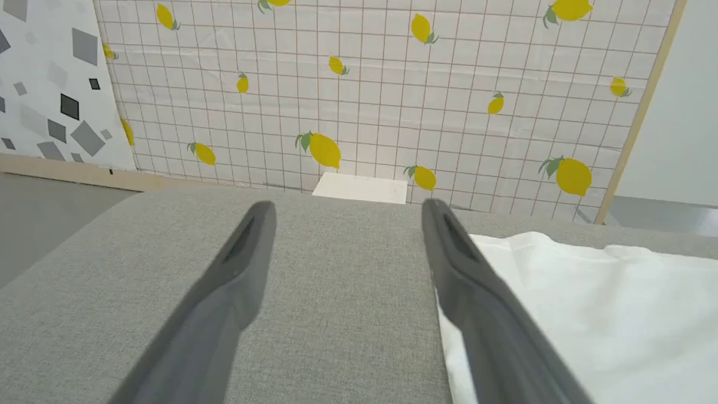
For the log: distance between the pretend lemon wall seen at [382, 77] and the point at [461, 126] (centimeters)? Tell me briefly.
roughly 21.6 centimetres

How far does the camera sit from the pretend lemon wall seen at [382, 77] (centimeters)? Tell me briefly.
The depth is 85.6 centimetres.

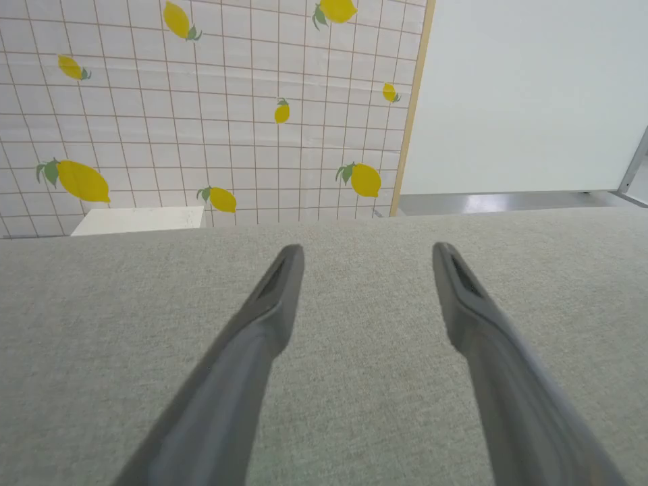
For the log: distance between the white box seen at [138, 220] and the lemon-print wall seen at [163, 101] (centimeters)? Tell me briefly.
roughly 24.3 centimetres

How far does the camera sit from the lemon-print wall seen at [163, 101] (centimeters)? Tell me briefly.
The depth is 64.7 centimetres.

